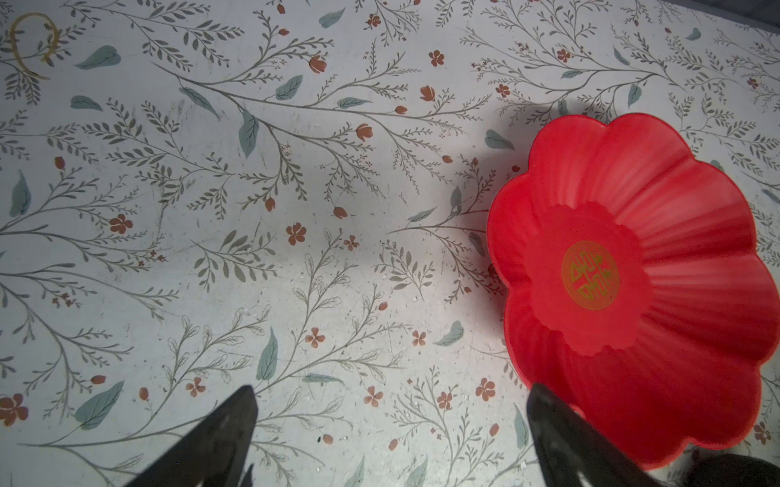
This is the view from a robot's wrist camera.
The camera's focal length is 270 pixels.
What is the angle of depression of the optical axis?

Around 77 deg.

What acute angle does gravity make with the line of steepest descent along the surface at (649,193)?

Around 53 deg.

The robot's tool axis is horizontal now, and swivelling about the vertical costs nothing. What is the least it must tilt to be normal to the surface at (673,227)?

Around 53 deg.

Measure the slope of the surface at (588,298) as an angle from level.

Around 0 deg.

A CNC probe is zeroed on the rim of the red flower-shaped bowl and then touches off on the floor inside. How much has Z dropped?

Around 4.8 cm.

